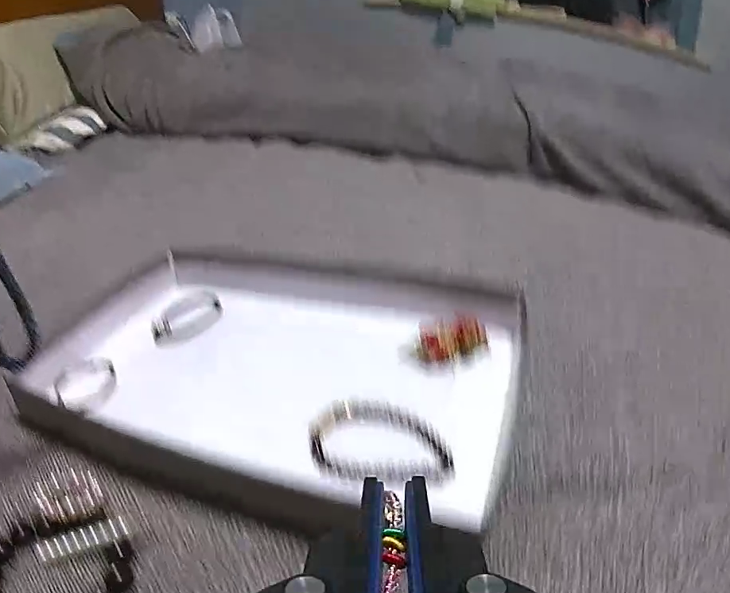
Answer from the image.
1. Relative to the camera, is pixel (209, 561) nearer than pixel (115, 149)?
Yes
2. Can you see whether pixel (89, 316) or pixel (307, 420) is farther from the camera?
Between pixel (89, 316) and pixel (307, 420), the object deeper in the scene is pixel (89, 316).
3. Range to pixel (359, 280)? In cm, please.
The camera sees pixel (359, 280) at a depth of 35.3 cm.
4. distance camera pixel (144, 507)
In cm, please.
In camera coordinates, pixel (144, 507) has a depth of 20.5 cm.
